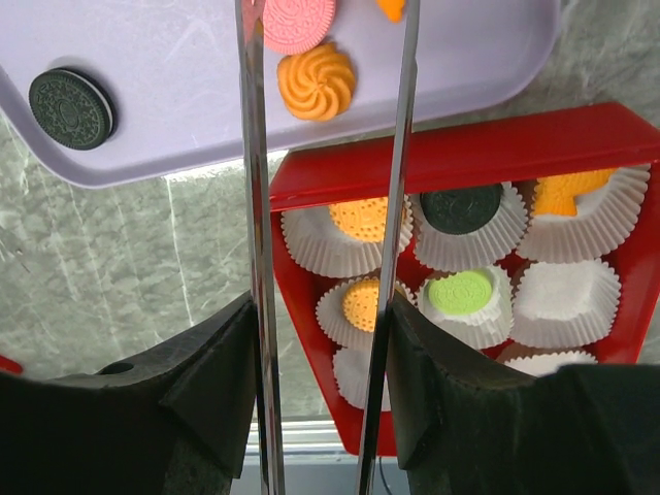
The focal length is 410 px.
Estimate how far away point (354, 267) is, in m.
0.27
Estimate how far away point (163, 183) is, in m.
0.27
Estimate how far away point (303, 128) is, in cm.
23.3
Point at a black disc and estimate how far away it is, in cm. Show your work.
Position in the image: (457, 211)
Edges: (425, 215), (498, 207)
Span in pixels = √((498 - 425)² + (215 - 207)²) = 73 px
Actual span ≈ 4.3 cm
Distance from the camera = focal length · actual span / span in pixels = 410 · 4.3 / 73 = 24.2 cm
